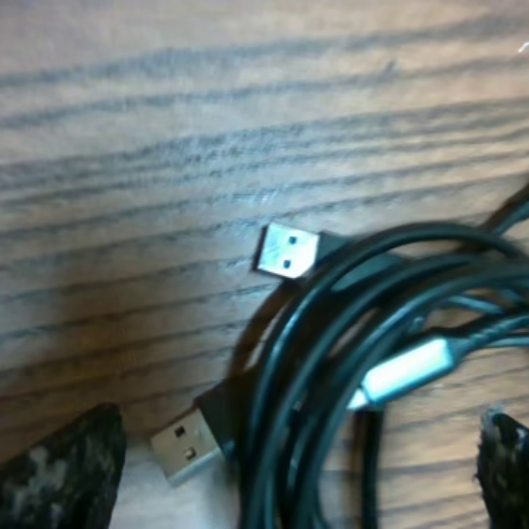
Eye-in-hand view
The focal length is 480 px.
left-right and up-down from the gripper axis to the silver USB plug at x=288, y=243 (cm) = 0.4 to the left and 2.5 up
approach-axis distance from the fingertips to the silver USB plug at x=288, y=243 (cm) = 3.7
